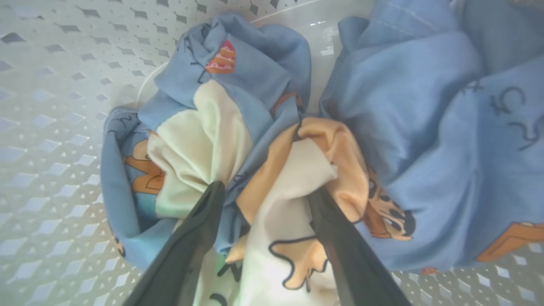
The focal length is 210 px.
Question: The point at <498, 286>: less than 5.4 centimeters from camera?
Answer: no

